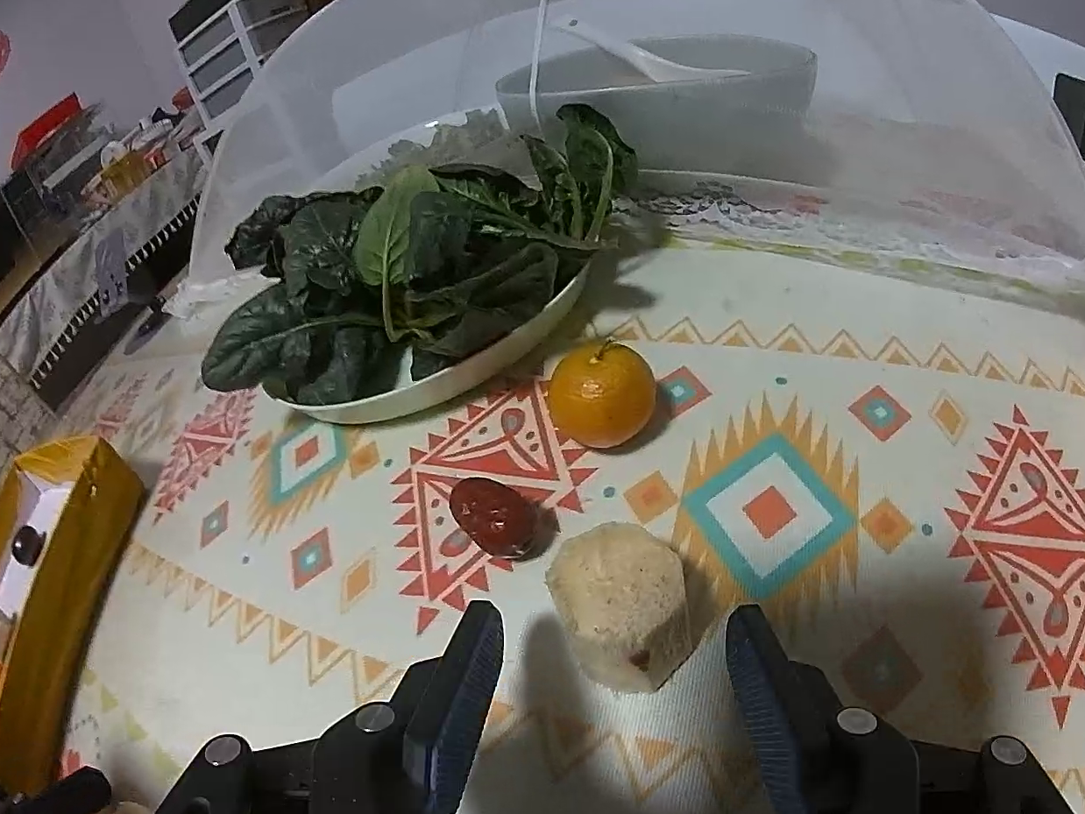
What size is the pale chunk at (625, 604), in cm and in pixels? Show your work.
Actual size: about 4.3 cm
Edges: (596, 526), (658, 690)
Size in the image = sqrt((658 - 596)^2 + (690 - 526)^2) = 175 px
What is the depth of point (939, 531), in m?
0.137
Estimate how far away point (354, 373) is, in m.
0.193
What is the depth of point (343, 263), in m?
0.183
